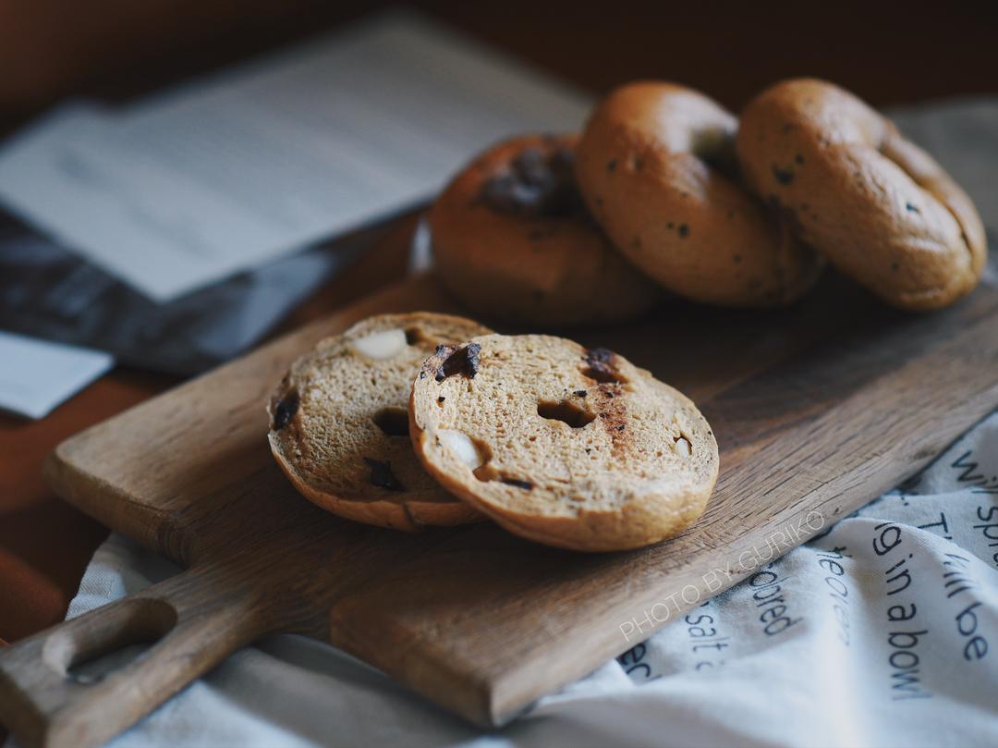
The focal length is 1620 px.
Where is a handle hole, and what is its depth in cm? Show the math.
Position in the image: (108, 639)
Edges: (48, 665), (175, 610)
Apparent size = sqrt((175 - 48)^2 + (665 - 610)^2) = 138 px
Physical size: about 3.9 cm
Distance from the camera = focal length * physical size / apparent size = 1620 * 3.9 / 138 = 45.8 cm
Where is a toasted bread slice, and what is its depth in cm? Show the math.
Position in the image: (562, 443)
Edges: (412, 391), (711, 490)
Apparent size = sqrt((711 - 412)^2 + (490 - 391)^2) = 315 px
Physical size: about 9.2 cm
Distance from the camera = focal length * physical size / apparent size = 1620 * 9.2 / 315 = 47.3 cm
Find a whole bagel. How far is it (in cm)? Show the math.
Position in the image: (861, 193)
Edges: (753, 99), (971, 288)
Apparent size = sqrt((971 - 753)^2 + (288 - 99)^2) = 289 px
Physical size: about 9.6 cm
Distance from the camera = focal length * physical size / apparent size = 1620 * 9.6 / 289 = 53.8 cm
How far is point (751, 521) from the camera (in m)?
0.486
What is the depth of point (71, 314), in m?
0.617
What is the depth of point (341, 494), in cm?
47.4
